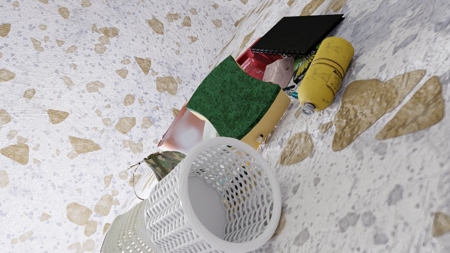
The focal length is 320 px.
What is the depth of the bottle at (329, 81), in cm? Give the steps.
Edge pixels: (343, 38), (304, 114)
Physical span across the view: about 16.9 cm
Span in the image = sqrt((343 - 304)^2 + (114 - 38)^2) = 85 px
Depth = focal length * physical span / span in the image = 320 * 16.9 / 85 = 63.6 cm
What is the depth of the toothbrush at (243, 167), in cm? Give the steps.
Edge pixels: (262, 134), (232, 211)
Physical span across the view: about 19.2 cm
Span in the image = sqrt((262 - 232)^2 + (211 - 134)^2) = 83 px
Depth = focal length * physical span / span in the image = 320 * 19.2 / 83 = 74.0 cm
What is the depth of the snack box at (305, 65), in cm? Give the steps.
Edge pixels: (320, 42), (297, 85)
Physical span across the view: about 12.7 cm
Span in the image = sqrt((320 - 297)^2 + (85 - 42)^2) = 49 px
Depth = focal length * physical span / span in the image = 320 * 12.7 / 49 = 82.9 cm
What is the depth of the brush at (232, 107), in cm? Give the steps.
Edge pixels: (203, 80), (274, 127)
Physical span across the view: about 22.8 cm
Span in the image = sqrt((274 - 203)^2 + (127 - 80)^2) = 85 px
Depth = focal length * physical span / span in the image = 320 * 22.8 / 85 = 85.8 cm
